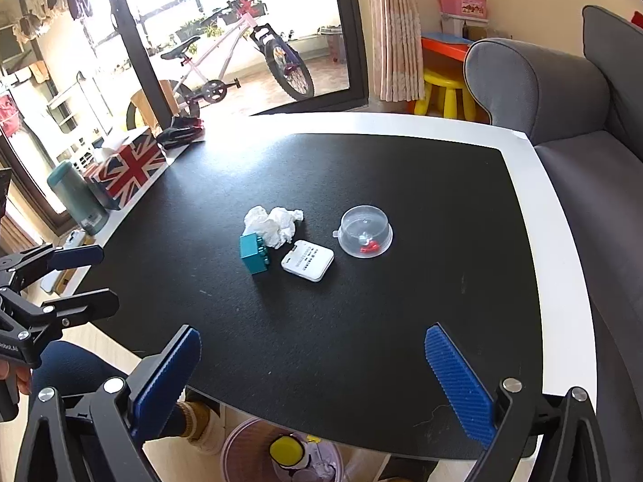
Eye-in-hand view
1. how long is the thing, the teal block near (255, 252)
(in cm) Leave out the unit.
4
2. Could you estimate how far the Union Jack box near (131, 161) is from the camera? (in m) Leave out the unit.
0.46
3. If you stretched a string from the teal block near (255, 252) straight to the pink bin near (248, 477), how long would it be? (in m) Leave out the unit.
0.49
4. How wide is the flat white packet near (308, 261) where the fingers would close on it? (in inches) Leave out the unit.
2
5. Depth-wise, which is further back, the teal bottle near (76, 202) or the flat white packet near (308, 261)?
teal bottle
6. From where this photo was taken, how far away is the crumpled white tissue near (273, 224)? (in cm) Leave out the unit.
31
